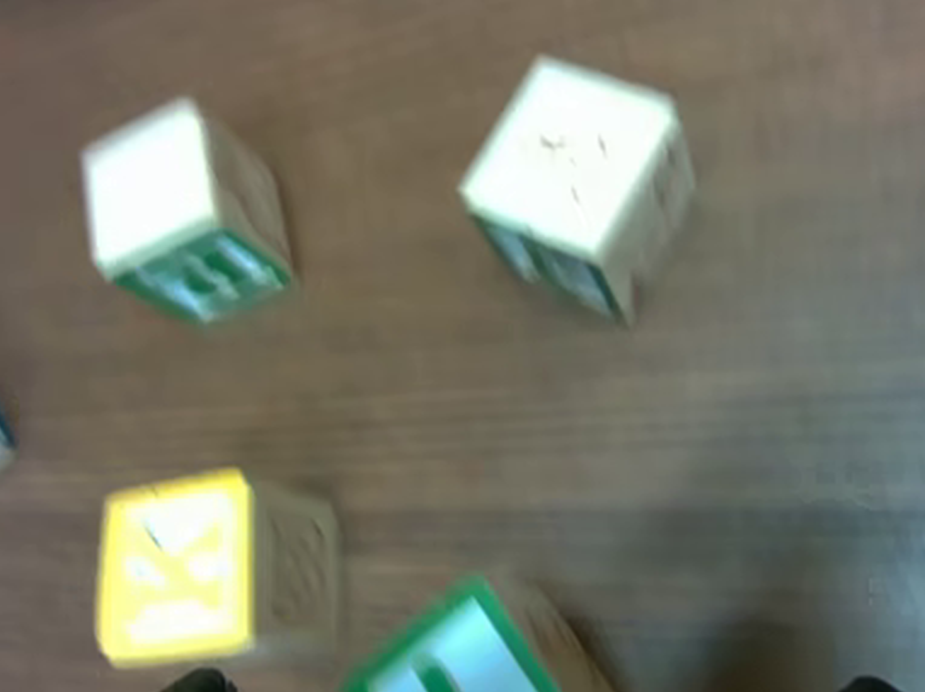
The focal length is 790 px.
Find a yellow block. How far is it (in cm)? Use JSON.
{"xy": [219, 574], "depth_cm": 13.4}
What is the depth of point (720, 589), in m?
0.139
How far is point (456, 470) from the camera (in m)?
0.159
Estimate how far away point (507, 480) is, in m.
0.156
